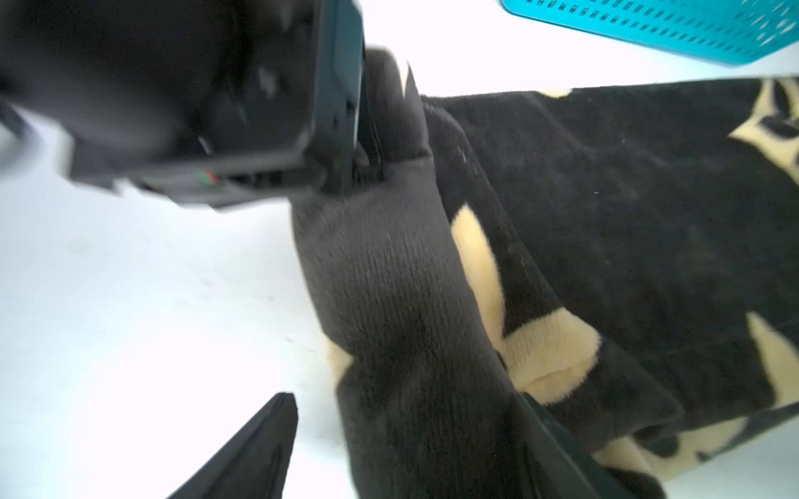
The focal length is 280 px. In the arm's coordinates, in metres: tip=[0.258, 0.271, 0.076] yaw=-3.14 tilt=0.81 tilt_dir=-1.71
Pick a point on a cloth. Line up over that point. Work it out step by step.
Cloth: pixel (567, 257)
Spot straight below the gripper: (382, 386)
Gap right in the picture ≈ 0.114 m
Gap up in the picture ≈ 0.071 m
Picture right, in the arm's axes = (cos(yaw), sin(yaw)) = (cos(-3.14), sin(-3.14)) = (-1.000, -0.002)
Picture up, in the arm's axes = (-sin(yaw), cos(yaw)) = (0.002, -1.000)
Move = gap right × picture right + gap up × picture up = 0.114 × (-1.000, -0.002) + 0.071 × (0.002, -1.000) = (-0.114, -0.071) m
Target = tip + move = (0.258, 0.271) + (-0.114, -0.071) = (0.144, 0.200) m
Distance to move = √((-0.114)² + (-0.071)²) = 0.134 m
Lined up before moving (within 0.02 m)? 0.134 ≥ 0.02, so no
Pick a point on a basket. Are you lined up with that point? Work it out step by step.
Basket: pixel (708, 35)
Spot straight below the gripper: (382, 386)
Gap right in the picture ≈ 0.299 m
Gap up in the picture ≈ 0.285 m
Picture right, in the arm's axes = (cos(yaw), sin(yaw)) = (cos(-3.14), sin(-3.14)) = (-1.000, -0.002)
Picture up, in the arm's axes = (-sin(yaw), cos(yaw)) = (0.002, -1.000)
Move = gap right × picture right + gap up × picture up = 0.299 × (-1.000, -0.002) + 0.285 × (0.002, -1.000) = (-0.298, -0.286) m
Target = tip + move = (0.258, 0.271) + (-0.298, -0.286) = (-0.040, -0.015) m
Distance to move = √((-0.298)² + (-0.286)²) = 0.413 m
Lined up (within 0.02 m)? 0.413 ≥ 0.02, so no
